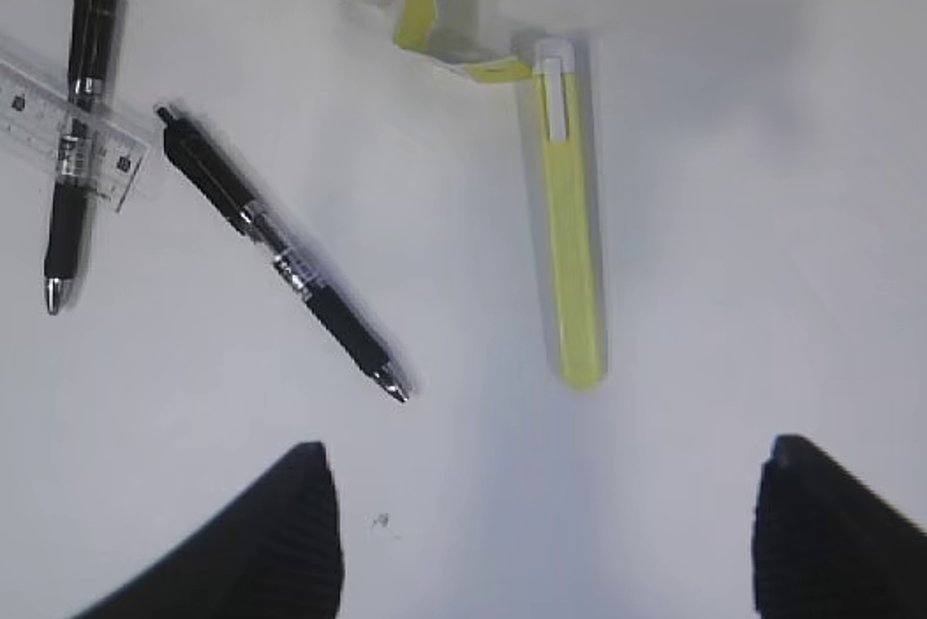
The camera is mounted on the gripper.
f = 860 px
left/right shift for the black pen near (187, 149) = left: 5.2 in
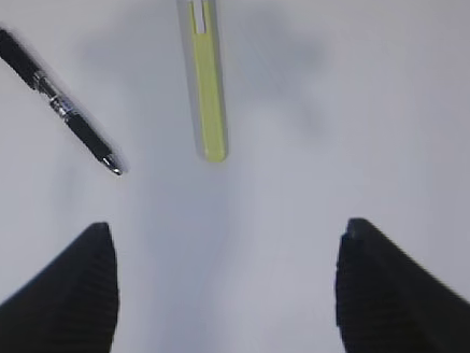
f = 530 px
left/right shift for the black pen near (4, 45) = left: 6.1 in
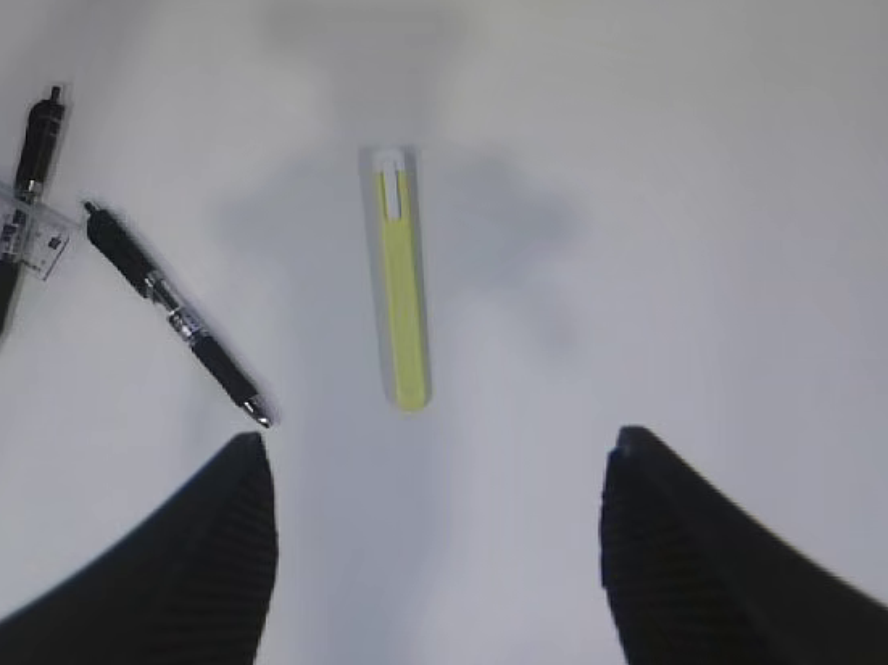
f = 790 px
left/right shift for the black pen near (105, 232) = left: 6.2 in
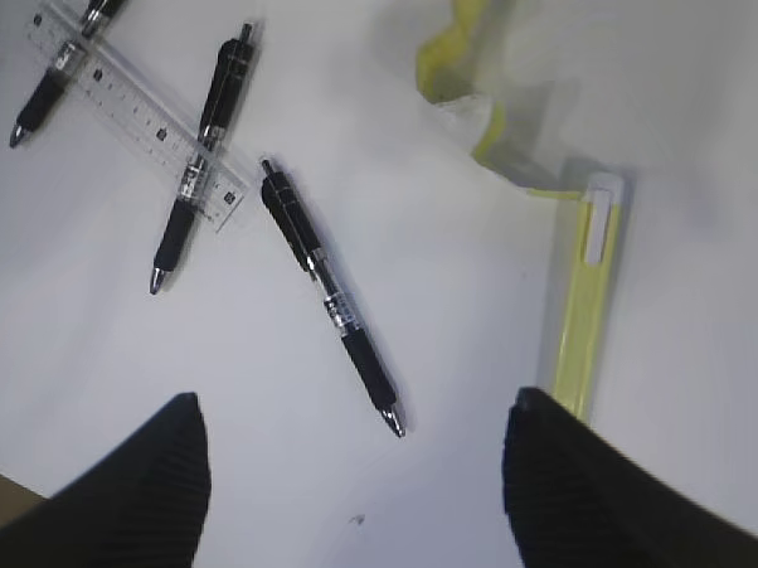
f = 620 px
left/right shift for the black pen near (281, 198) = left: 1.2 in
